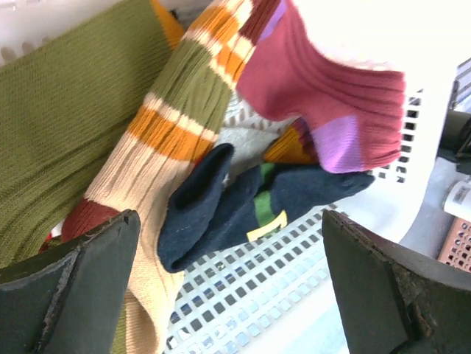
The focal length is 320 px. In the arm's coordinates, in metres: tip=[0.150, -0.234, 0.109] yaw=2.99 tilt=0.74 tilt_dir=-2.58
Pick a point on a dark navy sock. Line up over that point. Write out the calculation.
Dark navy sock: pixel (207, 210)
Spot straight below the gripper: (184, 184)
Offset right in the image ≈ 0.010 m
Offset up in the image ≈ -0.017 m
Image right, in the arm's axes = (cos(yaw), sin(yaw)) = (cos(2.99), sin(2.99)) = (-0.989, 0.151)
Image up, in the arm's axes = (-sin(yaw), cos(yaw)) = (-0.151, -0.989)
Move = offset right × image right + offset up × image up = 0.010 × (-0.989, 0.151) + (-0.017) × (-0.151, -0.989) = (-0.007, 0.018) m
Target = tip + move = (0.150, -0.234) + (-0.007, 0.018) = (0.143, -0.216) m
Distance to move = √((-0.007)² + 0.018²) = 0.019 m
Lined up already (within 0.02 m)? 0.019 < 0.02, so yes
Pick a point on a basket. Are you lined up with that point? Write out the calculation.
Basket: pixel (266, 287)
Spot straight below the gripper: (184, 184)
Offset right in the image ≈ 0.061 m
Offset up in the image ≈ -0.104 m
Image right, in the arm's axes = (cos(yaw), sin(yaw)) = (cos(2.99), sin(2.99)) = (-0.989, 0.151)
Image up, in the arm's axes = (-sin(yaw), cos(yaw)) = (-0.151, -0.989)
Move = offset right × image right + offset up × image up = 0.061 × (-0.989, 0.151) + (-0.104) × (-0.151, -0.989) = (-0.045, 0.112) m
Target = tip + move = (0.150, -0.234) + (-0.045, 0.112) = (0.105, -0.122) m
Distance to move = √((-0.045)² + 0.112²) = 0.121 m
Lined up (within 0.02 m)? 0.121 ≥ 0.02, so no
